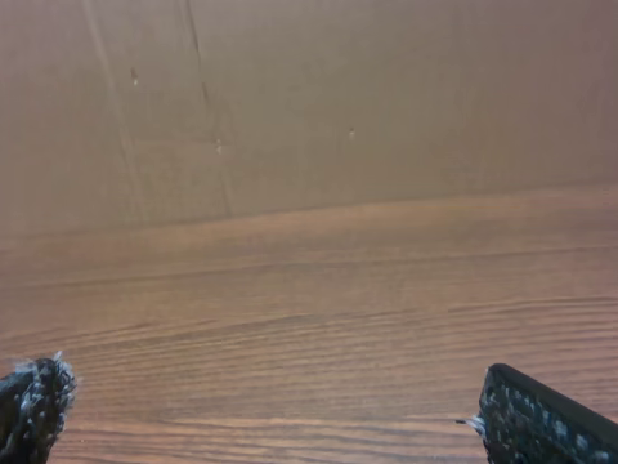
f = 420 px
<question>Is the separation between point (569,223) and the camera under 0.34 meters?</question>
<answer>No</answer>
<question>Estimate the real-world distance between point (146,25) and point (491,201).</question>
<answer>52.8 centimeters</answer>
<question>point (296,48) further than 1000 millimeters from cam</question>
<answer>No</answer>
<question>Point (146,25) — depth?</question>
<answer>54.1 centimeters</answer>
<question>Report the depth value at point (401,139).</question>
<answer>59.7 centimeters</answer>
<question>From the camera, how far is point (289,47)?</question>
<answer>54.9 centimeters</answer>
